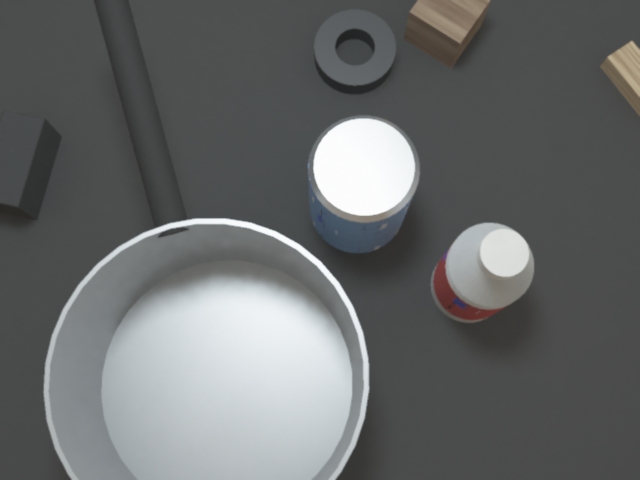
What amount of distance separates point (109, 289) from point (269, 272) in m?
0.127

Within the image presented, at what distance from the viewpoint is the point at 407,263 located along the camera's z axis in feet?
2.072

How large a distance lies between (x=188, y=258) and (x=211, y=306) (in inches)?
1.73

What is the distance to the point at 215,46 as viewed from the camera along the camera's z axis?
67.1 cm

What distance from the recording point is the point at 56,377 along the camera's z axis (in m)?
0.512

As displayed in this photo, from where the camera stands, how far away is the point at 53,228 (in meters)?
0.638

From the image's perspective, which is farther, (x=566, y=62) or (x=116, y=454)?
(x=566, y=62)

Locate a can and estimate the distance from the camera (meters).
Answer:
[361, 182], 0.531 meters

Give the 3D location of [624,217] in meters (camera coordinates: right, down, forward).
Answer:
(0.240, -0.018, 0.639)

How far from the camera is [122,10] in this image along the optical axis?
526mm

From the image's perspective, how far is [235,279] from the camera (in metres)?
0.625

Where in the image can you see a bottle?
(482, 272)

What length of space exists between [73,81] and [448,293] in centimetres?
34.9

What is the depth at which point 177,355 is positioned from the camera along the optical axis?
61.3cm

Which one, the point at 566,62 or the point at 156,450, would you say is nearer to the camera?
the point at 156,450

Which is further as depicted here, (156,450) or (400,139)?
(156,450)

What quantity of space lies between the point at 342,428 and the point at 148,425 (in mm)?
144

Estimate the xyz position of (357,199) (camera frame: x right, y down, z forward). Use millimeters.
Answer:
(24, -26, 529)

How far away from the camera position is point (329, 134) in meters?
0.538
